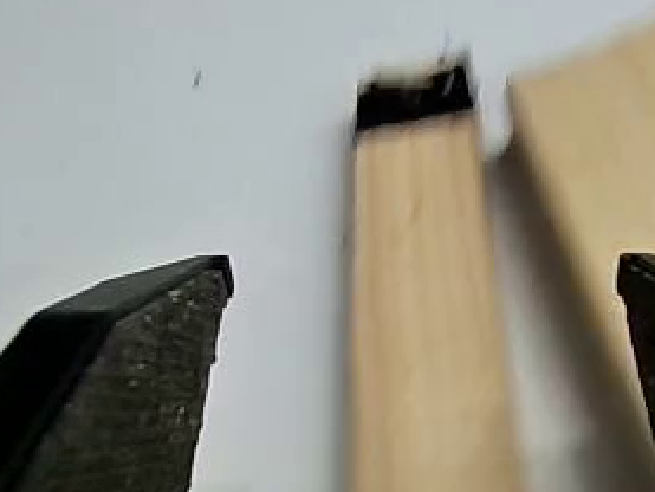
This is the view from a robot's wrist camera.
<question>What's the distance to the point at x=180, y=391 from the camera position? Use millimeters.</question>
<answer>Roughly 88mm.</answer>
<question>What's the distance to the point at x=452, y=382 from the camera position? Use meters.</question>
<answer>Roughly 0.118m.</answer>
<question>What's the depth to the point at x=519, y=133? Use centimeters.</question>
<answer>Roughly 14.4cm.</answer>
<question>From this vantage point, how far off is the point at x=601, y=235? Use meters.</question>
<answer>Roughly 0.121m.</answer>
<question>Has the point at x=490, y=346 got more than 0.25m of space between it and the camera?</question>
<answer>No.</answer>
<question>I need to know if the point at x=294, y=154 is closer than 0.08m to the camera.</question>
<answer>No.</answer>
